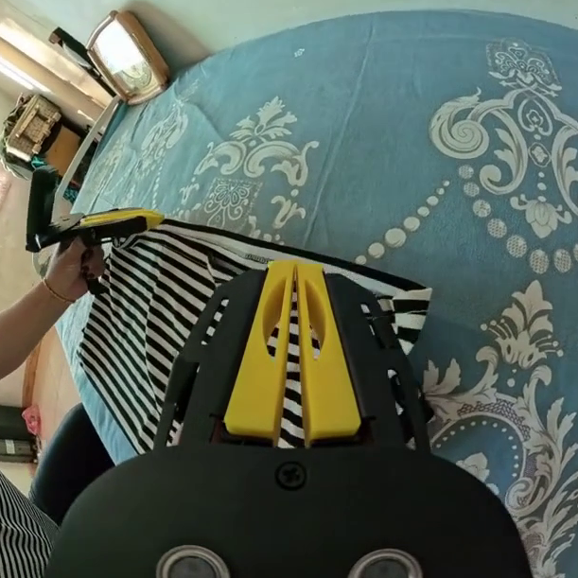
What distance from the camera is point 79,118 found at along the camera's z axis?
1.55 m

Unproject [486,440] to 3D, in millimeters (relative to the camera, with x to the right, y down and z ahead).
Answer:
(160, 127, 161)

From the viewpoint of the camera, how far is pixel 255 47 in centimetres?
49.4

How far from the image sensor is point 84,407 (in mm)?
470

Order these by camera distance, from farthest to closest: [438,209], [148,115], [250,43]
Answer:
1. [148,115]
2. [250,43]
3. [438,209]

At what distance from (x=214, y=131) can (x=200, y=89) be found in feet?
0.85

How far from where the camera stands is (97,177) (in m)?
0.83

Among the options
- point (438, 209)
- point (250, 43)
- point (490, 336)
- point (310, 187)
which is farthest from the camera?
point (250, 43)

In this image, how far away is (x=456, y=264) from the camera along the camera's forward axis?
21.0cm

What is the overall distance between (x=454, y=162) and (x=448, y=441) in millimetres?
268

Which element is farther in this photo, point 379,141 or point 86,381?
point 86,381

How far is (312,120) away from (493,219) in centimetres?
28.0

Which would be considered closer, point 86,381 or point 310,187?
point 310,187

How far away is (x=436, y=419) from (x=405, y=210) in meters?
0.20

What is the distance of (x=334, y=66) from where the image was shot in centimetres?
34.4

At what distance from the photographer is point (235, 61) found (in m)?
0.52

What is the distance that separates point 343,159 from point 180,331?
1.025ft

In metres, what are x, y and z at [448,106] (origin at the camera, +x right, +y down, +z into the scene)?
(0.196, -0.218, 0.238)

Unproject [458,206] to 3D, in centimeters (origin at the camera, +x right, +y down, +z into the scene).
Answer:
(16.5, -7.8, 21.8)

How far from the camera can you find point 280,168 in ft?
1.14

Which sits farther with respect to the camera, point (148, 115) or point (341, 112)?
point (148, 115)

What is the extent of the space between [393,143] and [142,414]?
52.1 centimetres

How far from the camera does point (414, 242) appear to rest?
0.770 ft
